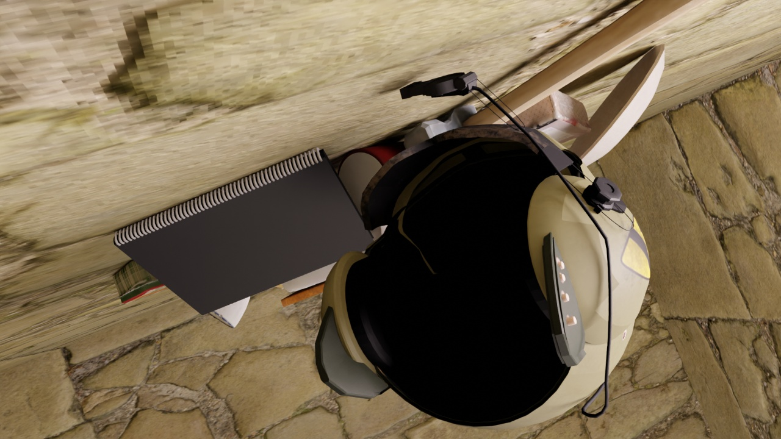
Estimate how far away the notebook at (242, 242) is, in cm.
55.1
